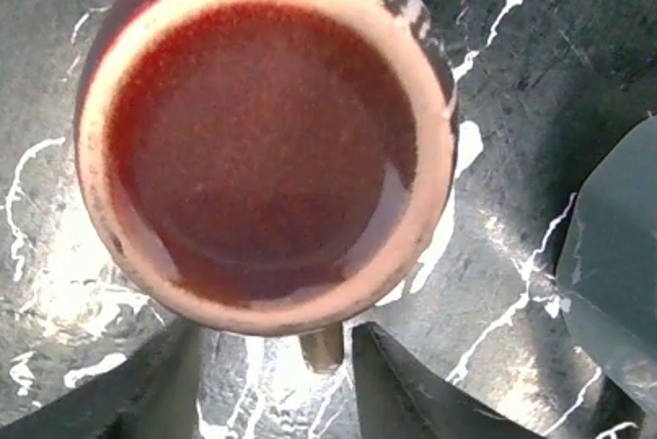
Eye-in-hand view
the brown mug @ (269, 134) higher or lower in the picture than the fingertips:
higher
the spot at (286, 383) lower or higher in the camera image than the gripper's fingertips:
lower
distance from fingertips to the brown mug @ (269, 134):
9cm
